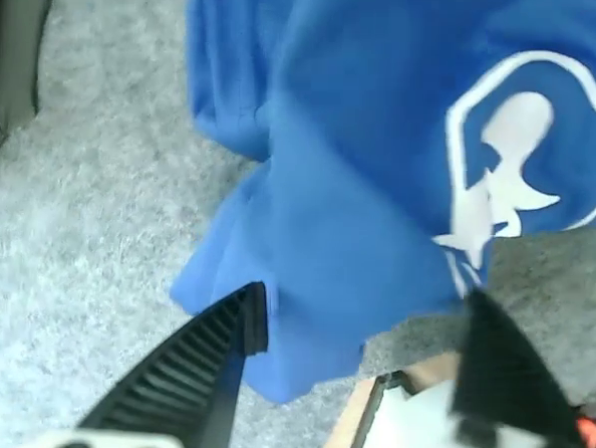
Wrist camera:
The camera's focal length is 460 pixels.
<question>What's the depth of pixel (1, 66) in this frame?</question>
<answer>17.2 centimetres</answer>
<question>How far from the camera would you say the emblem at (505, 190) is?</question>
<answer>18.7 centimetres</answer>
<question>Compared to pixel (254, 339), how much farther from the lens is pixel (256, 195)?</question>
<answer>6.2 centimetres</answer>
